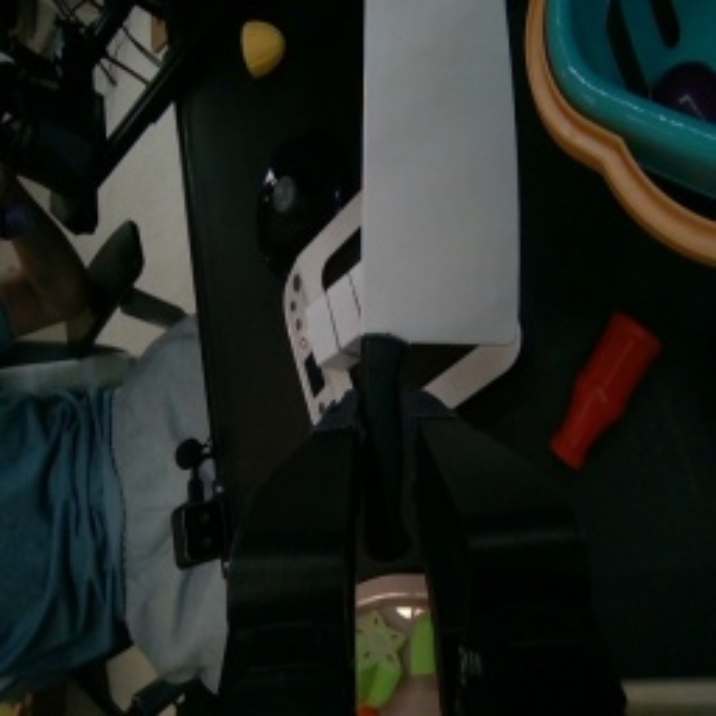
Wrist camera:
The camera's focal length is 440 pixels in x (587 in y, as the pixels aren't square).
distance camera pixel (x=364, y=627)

around 323 millimeters

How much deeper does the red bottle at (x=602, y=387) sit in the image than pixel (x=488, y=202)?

around 131 millimeters

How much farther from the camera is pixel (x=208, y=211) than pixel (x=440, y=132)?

around 375 millimeters

